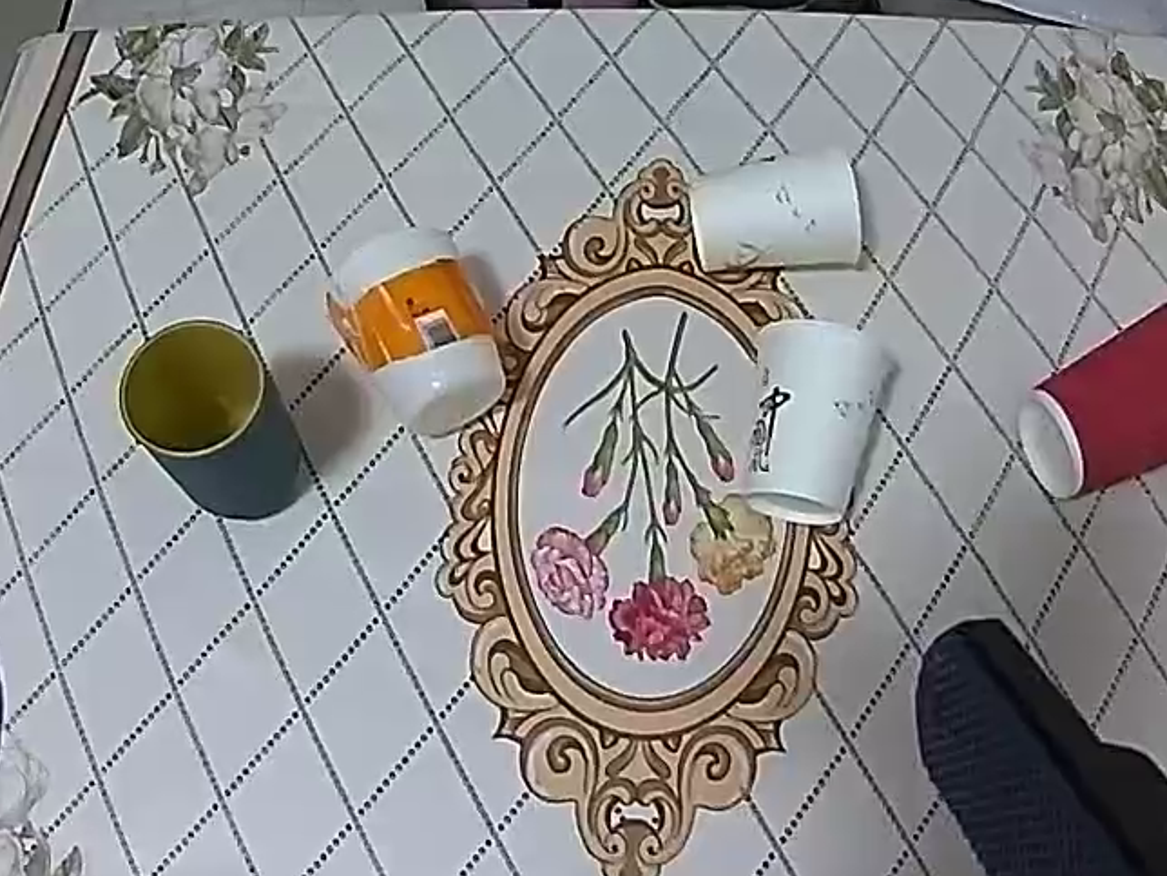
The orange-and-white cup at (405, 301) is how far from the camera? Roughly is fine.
0.55m
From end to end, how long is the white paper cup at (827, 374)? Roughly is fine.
0.10m
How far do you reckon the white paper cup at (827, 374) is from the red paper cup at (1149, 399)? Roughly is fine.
0.18m
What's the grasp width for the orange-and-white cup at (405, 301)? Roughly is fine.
0.07m
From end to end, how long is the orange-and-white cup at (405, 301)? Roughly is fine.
0.11m
